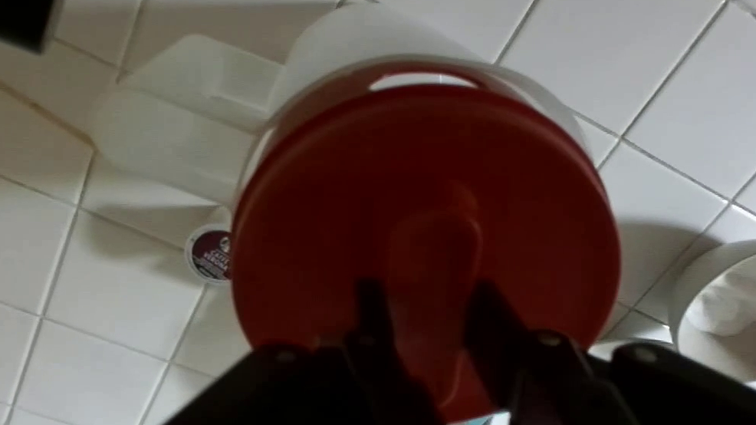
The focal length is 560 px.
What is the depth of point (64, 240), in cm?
43.7
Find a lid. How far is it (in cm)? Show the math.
Position in the image: (427, 192)
Edges: (255, 172), (609, 310)
Span in pixels = √((609 − 255)² + (310 − 172)²) = 380 px
Physical span ≈ 11.2 cm
Depth = focal length × physical span ÷ span in pixels = 560 × 11.2 ÷ 380 = 16.5 cm
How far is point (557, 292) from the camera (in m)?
0.166
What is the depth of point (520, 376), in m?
0.126
